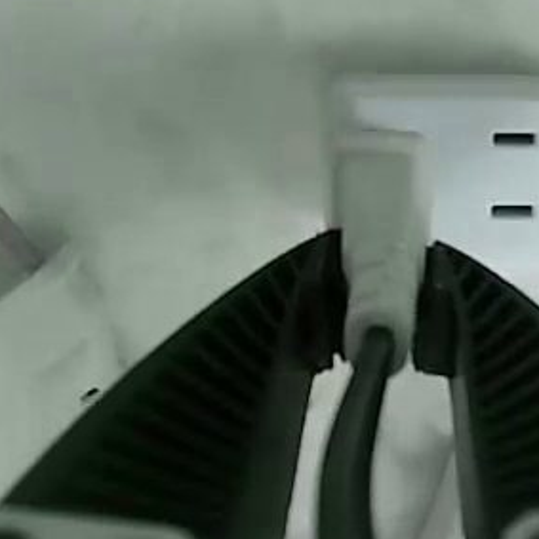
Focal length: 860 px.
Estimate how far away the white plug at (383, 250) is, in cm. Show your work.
Actual size ≈ 1.3 cm
Endpoints: (343, 250), (425, 250)
Apparent size = 425 - 343 = 82 px
Distance = focal length * actual size / apparent size = 860 * 1.3 / 82 = 13.6 cm
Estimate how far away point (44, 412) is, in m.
0.166
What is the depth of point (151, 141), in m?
0.161
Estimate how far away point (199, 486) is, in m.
0.086
